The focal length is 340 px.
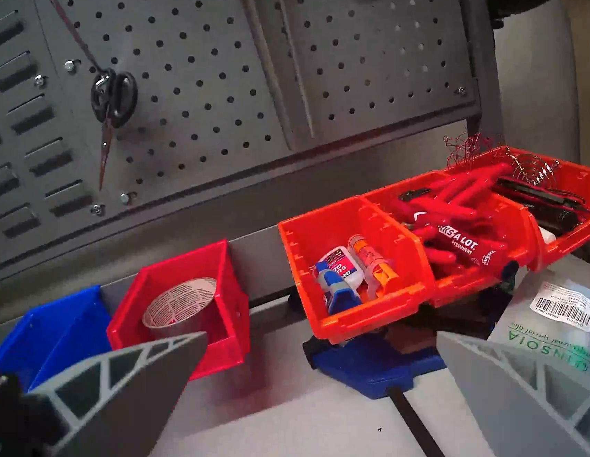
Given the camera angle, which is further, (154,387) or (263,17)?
(263,17)

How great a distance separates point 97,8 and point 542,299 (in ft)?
1.762

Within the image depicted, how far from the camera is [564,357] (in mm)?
240

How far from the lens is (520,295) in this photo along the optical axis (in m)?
0.305

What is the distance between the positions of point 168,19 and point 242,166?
0.558 feet

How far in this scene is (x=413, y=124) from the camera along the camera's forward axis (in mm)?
406

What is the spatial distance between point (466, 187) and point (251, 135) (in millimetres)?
236

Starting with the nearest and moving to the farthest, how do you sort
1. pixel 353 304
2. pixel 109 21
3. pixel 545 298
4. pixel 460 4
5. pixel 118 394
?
pixel 118 394
pixel 353 304
pixel 545 298
pixel 109 21
pixel 460 4

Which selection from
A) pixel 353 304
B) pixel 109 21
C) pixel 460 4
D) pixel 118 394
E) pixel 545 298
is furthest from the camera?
pixel 460 4

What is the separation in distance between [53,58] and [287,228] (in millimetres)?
310

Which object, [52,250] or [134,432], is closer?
[134,432]

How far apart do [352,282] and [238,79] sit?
245 millimetres

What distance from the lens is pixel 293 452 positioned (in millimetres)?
286

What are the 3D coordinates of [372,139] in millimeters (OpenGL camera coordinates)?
(93, 110, -405)

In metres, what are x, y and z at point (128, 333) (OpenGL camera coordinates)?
(-0.148, -0.091, -0.290)

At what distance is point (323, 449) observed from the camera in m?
0.280

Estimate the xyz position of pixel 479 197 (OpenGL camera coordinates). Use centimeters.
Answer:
(17.3, 3.1, -29.9)

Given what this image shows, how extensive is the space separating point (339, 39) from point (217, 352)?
0.343m

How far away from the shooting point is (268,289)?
41.4cm

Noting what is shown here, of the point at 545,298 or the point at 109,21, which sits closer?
the point at 545,298

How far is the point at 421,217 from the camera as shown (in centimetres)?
32.0

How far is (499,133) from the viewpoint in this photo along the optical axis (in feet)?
1.365

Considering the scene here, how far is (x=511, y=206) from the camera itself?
0.873 feet
